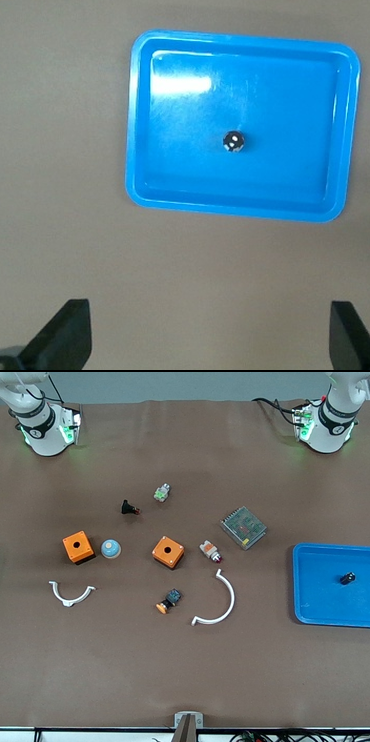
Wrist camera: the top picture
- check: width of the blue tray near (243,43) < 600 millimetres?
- Yes.
